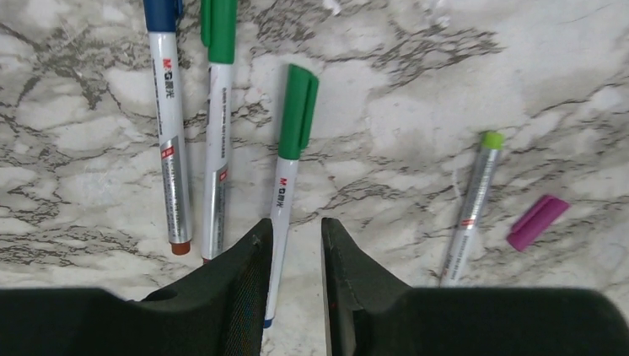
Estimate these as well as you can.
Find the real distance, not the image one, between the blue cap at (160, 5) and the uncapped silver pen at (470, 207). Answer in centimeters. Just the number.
18.4

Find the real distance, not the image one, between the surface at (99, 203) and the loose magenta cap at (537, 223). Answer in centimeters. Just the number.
24.4

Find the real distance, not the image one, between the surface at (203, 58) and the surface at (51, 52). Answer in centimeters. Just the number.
5.7

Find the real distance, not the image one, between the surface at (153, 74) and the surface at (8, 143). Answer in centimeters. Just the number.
6.8

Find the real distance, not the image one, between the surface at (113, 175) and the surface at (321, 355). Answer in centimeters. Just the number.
16.5

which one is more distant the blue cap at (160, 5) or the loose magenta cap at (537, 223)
loose magenta cap

